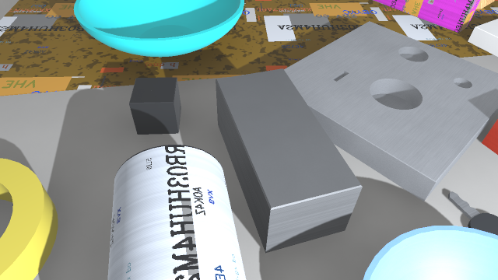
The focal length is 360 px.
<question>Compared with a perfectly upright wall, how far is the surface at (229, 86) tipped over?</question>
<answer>90°</answer>
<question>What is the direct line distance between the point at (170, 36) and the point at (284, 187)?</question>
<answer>279 millimetres</answer>
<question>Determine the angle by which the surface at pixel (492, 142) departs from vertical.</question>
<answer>0°</answer>
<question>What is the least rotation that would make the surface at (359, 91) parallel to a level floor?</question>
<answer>0°</answer>
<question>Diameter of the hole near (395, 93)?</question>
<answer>44 millimetres</answer>
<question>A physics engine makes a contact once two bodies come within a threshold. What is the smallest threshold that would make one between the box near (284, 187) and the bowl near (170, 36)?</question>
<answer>71 millimetres</answer>
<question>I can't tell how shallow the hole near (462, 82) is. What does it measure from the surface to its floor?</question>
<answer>5 millimetres</answer>
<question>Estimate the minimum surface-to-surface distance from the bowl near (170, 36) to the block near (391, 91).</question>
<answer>68 millimetres</answer>
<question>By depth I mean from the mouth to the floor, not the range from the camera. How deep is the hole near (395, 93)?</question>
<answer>17 millimetres</answer>
